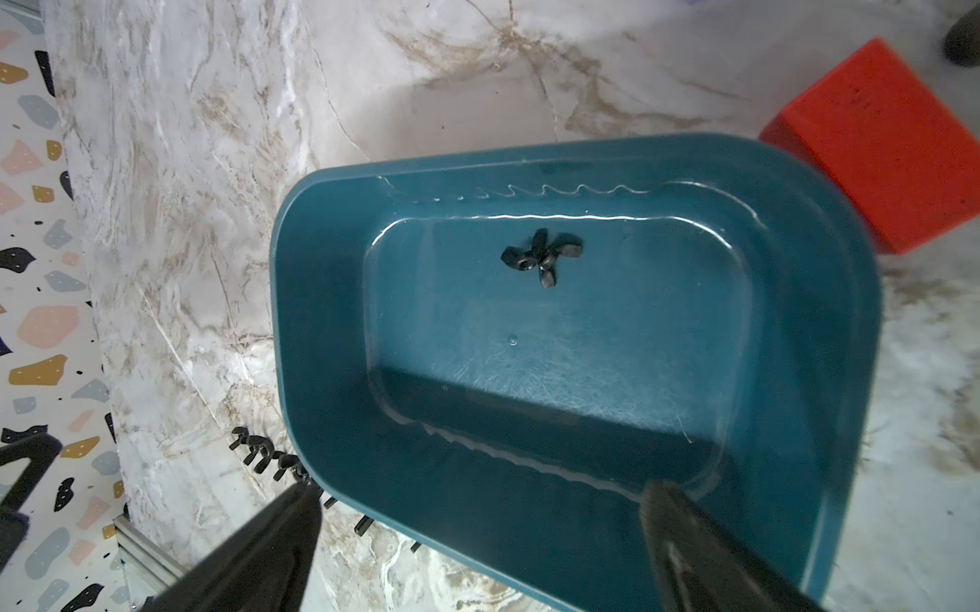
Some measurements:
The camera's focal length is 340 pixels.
Q1. Estimate how far the red block at (874, 143) sits to the left or right of the gripper tips. In cm, please. Format: JSON Count right as positive.
A1. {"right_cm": 12.1}

Q2. Tell me the end-effector-frame translation to the wing nut at (541, 256). In cm, please. Format: JSON Positive means right and up and forward.
A2. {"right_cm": 3.0, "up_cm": 2.8, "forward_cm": 11.0}

Q3. What is the distance between the camera and the red block at (874, 143) in cm? Format: JSON
A3. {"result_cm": 10.7}

Q4. Give the up/down error between the gripper's forward axis and the red block at (874, 143), measured in the wrist camera view. In cm, please. Format: JSON Use signs: + is up.
A4. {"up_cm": 8.2}

